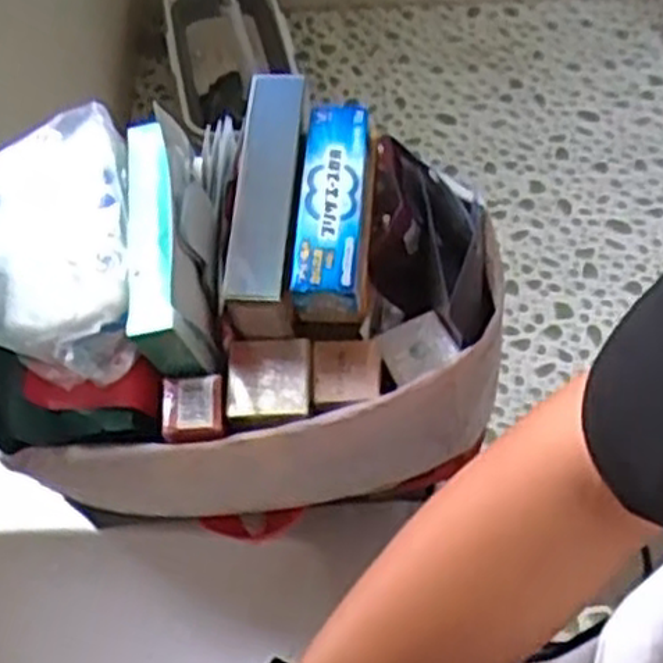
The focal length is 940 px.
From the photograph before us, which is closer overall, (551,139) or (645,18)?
(551,139)

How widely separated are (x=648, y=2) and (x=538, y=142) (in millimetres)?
586

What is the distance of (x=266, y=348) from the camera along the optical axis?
47.8cm

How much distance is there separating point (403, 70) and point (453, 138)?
9.68 inches

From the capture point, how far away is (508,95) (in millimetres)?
2082

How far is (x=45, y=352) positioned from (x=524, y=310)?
1370 mm

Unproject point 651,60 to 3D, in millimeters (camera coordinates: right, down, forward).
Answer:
(721, -614, 2140)

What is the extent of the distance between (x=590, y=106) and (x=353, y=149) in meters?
1.75

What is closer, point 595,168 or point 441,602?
point 441,602

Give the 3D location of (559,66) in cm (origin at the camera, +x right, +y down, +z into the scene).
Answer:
(52.5, -61.4, 216.8)

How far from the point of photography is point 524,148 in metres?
1.97

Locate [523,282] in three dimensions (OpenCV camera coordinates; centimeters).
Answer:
(35.1, -9.2, 176.4)

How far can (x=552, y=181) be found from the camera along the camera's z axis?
1.91 metres

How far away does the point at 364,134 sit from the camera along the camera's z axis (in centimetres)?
47.6

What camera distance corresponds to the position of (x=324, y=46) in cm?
214.7

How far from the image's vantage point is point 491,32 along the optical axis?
86.31 inches

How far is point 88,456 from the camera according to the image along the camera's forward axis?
1.537 ft

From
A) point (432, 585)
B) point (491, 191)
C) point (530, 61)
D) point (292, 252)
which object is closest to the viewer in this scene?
point (432, 585)

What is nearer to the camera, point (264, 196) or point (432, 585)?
point (432, 585)

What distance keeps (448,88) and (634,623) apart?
6.240 feet

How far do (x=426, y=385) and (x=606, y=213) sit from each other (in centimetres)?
150.4

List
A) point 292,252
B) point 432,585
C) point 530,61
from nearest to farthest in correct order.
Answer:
point 432,585, point 292,252, point 530,61

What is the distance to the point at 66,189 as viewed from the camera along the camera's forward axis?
0.47 m
